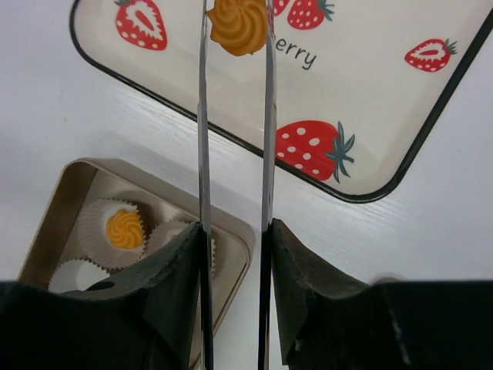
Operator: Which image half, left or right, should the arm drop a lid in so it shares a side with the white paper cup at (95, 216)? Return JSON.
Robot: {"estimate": "left"}
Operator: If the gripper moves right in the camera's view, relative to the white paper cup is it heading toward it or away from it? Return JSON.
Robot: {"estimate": "away from it"}
